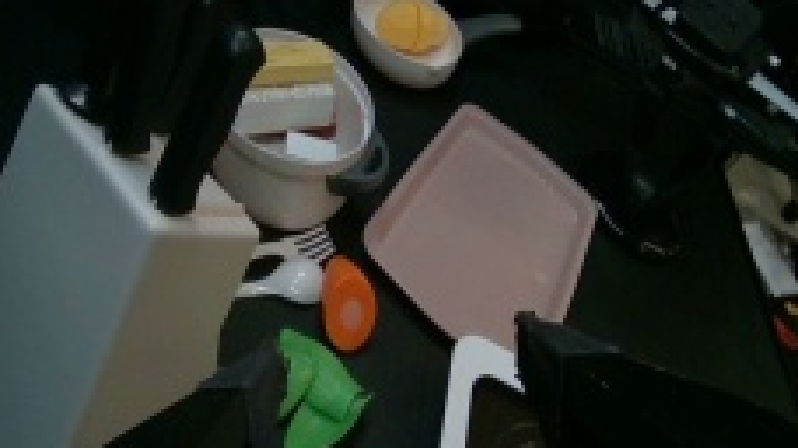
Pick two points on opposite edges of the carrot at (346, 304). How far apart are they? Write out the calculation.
True size ≈ 3.9 cm
Endpoints: (320, 304), (376, 304)
Size in the image = 376 - 320 = 56 px
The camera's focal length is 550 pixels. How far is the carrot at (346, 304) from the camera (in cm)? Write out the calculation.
Depth = focal length · true size / size in the image = 550 · 3.9 / 56 = 38.3 cm
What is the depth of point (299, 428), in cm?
32.6
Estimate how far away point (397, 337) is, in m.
0.401
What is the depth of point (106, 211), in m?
0.205
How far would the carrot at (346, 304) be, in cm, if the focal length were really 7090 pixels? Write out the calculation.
Depth = focal length · true size / size in the image = 7090 · 3.9 / 56 = 493.8 cm
